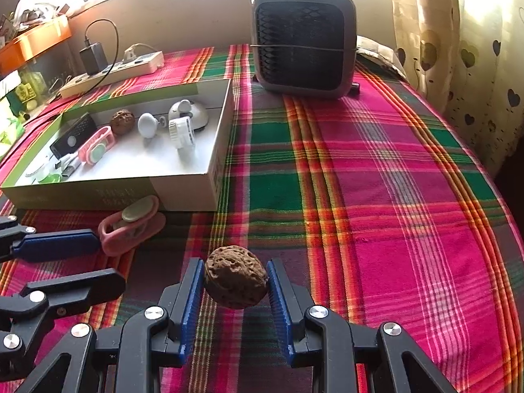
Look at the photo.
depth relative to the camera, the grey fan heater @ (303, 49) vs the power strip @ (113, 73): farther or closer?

closer

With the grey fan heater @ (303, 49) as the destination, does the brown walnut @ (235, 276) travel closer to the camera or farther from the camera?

farther

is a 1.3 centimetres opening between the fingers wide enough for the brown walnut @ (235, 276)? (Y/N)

N

